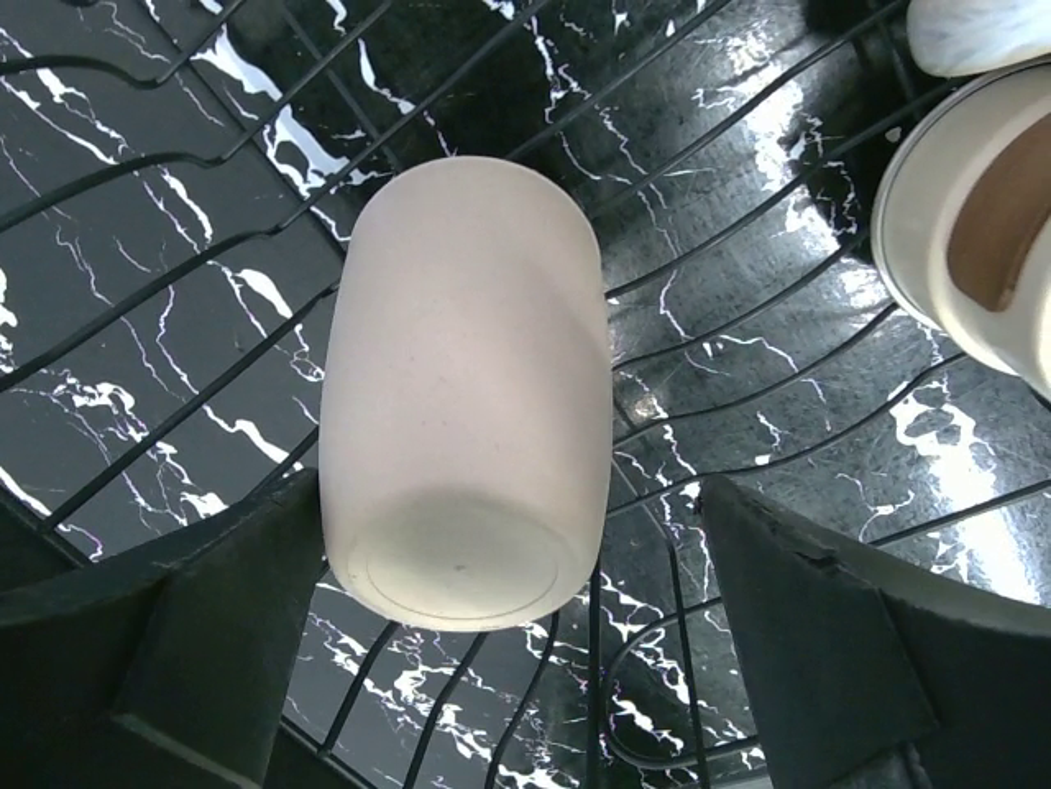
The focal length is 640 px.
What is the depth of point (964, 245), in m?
0.141
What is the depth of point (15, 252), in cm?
25.9
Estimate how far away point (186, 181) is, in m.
0.235
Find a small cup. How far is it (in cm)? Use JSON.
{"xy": [468, 395], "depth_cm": 12.0}
